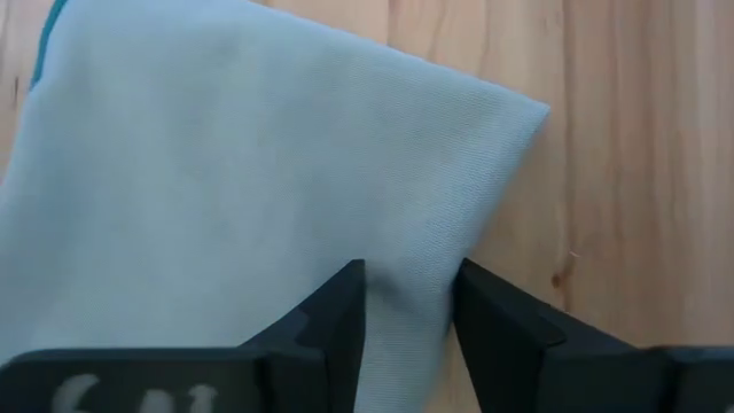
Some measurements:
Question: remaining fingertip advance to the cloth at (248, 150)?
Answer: about 0.8 inches

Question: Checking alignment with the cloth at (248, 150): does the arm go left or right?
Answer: left

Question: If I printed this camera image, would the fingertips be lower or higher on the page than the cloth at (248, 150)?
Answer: lower

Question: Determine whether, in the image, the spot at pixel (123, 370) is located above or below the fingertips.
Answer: below

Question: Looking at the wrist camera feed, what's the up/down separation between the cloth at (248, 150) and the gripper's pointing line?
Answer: up: 1.3 inches

